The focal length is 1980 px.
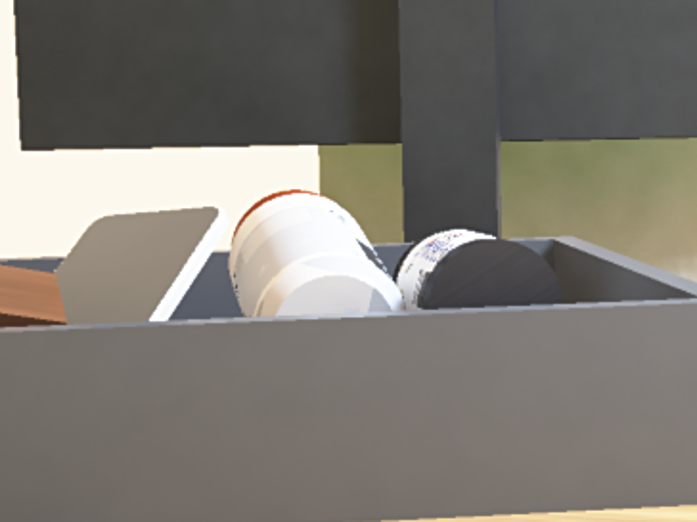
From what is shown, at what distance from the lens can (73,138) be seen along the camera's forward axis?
1213 mm

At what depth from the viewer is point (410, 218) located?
3.797 feet

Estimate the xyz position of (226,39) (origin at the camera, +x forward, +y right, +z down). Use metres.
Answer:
(1.191, -0.073, -0.134)

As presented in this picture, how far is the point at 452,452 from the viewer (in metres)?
0.71

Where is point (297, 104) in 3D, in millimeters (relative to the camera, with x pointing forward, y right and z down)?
(1188, -30, -94)

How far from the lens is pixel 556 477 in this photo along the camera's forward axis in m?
0.72

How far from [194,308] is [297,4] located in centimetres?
29.7

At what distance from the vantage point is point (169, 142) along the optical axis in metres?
1.20

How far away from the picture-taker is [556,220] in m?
1.31

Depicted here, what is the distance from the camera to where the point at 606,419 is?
721mm

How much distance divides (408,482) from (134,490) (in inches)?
3.89

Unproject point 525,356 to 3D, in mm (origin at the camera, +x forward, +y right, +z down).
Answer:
(714, 64, 35)

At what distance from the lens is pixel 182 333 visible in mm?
697

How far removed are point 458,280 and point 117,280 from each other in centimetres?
15.0

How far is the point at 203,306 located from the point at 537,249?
6.48 inches

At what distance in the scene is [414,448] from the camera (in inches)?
28.05
